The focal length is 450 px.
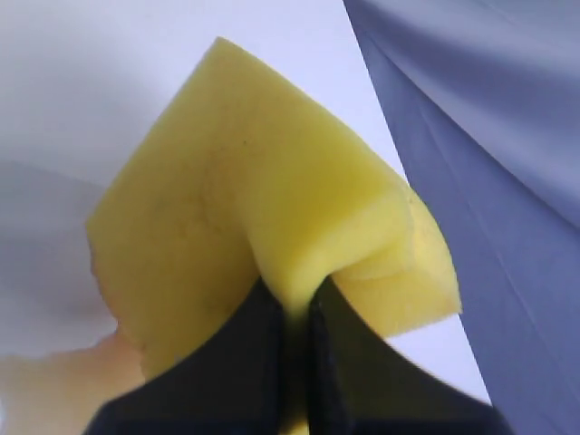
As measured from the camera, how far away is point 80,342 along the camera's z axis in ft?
0.627

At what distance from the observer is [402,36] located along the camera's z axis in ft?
2.935

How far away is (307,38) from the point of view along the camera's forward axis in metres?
0.409

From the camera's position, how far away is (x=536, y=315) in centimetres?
77.6

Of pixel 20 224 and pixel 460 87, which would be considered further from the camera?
pixel 460 87

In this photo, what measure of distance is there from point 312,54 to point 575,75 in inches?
20.88

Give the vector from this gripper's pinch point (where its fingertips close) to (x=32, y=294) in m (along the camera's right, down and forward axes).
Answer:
(-0.108, 0.006, 0.067)

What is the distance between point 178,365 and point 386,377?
0.105 ft

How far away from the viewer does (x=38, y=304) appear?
0.187 metres

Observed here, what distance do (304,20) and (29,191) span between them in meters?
0.301

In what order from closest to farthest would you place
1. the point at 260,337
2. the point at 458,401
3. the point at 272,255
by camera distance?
1. the point at 458,401
2. the point at 260,337
3. the point at 272,255

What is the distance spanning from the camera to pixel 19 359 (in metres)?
0.175

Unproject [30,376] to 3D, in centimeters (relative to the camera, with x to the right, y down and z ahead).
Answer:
(-10.0, 6.9, 17.5)

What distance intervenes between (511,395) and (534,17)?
0.648m

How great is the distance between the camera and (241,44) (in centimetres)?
34.3

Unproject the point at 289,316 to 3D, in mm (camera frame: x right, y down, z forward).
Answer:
(0, 25, 96)

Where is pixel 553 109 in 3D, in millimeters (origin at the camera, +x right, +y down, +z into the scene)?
(434, -148, 742)

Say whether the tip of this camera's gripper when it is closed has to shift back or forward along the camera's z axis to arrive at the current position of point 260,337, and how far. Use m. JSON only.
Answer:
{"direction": "back", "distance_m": 0.040}

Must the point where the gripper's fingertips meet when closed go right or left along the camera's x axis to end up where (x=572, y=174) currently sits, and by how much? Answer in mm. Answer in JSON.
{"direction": "right", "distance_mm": 461}

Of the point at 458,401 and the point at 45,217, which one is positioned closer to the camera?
the point at 458,401

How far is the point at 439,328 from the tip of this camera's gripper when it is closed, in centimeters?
27.7

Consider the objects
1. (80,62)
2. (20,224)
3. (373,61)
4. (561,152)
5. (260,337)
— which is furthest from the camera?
(373,61)

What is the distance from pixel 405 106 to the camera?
0.910 metres

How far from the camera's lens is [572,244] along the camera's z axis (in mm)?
742

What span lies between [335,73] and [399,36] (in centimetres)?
55.7

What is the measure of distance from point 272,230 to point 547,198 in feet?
2.590
